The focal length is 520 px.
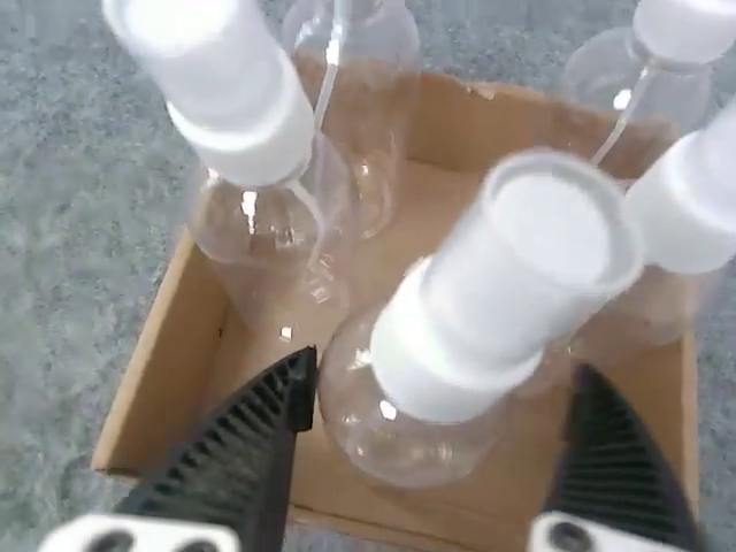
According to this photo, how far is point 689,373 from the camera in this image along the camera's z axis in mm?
148

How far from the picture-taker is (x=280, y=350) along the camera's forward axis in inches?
8.23

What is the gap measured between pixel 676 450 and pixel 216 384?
0.156 meters

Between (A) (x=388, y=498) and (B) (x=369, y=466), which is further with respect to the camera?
(A) (x=388, y=498)

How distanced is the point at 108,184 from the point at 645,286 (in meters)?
0.215

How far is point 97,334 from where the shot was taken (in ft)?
0.657

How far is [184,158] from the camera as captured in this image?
0.781ft

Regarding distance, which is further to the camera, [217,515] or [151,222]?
[151,222]

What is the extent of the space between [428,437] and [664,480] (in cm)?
4.2

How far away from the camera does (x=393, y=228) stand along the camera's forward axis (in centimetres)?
23.1

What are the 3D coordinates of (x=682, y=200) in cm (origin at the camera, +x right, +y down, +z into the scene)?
(5.7, -1.4, 9.7)

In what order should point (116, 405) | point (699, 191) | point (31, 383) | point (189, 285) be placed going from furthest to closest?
point (31, 383) → point (189, 285) → point (116, 405) → point (699, 191)

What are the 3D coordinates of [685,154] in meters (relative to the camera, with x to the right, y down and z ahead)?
(0.057, -0.023, 0.097)

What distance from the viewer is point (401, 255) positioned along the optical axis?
22.8cm

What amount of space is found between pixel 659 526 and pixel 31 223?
9.51 inches

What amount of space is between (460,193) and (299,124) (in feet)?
0.477

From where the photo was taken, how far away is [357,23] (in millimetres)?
147

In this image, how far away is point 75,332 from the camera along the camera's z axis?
20.0cm

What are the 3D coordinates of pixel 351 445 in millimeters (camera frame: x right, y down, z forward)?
(-6, 37, 114)

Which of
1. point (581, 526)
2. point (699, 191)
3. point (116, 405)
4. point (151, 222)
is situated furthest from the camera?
point (151, 222)

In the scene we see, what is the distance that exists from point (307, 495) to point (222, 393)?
50mm

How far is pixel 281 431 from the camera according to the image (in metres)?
0.101

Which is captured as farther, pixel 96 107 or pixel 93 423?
pixel 96 107
